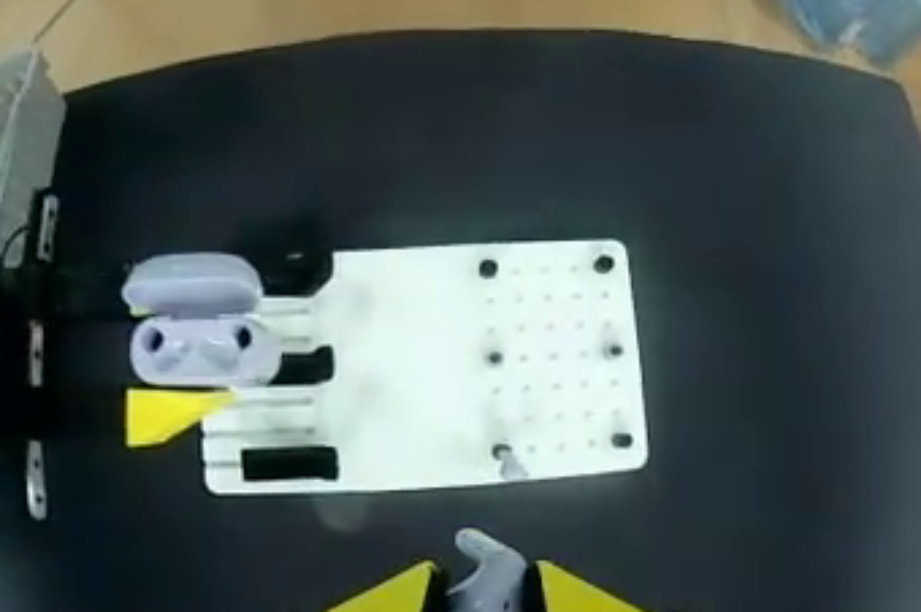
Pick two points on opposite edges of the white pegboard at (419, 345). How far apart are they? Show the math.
Actual size ≈ 15.6 cm
Endpoints: (414, 251), (427, 489)
Apparent size = √((427 − 414)² + (489 − 251)²) = 238 px
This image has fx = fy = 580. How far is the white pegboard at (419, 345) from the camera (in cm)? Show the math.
Distance = focal length × actual size ÷ apparent size = 580 × 15.6 ÷ 238 = 38.0 cm
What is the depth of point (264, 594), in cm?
33.9
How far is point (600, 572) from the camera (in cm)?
36.8
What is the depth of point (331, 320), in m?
0.361
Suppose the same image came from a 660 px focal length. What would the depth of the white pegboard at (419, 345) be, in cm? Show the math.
Distance = focal length × actual size ÷ apparent size = 660 × 15.6 ÷ 238 = 43.3 cm
